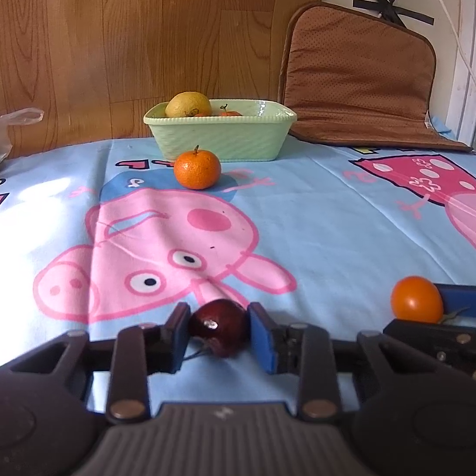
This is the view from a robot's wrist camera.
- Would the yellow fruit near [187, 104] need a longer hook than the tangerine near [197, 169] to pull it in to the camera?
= yes
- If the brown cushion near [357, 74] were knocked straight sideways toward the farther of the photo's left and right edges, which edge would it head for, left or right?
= left
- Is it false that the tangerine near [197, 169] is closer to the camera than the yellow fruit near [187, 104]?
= no
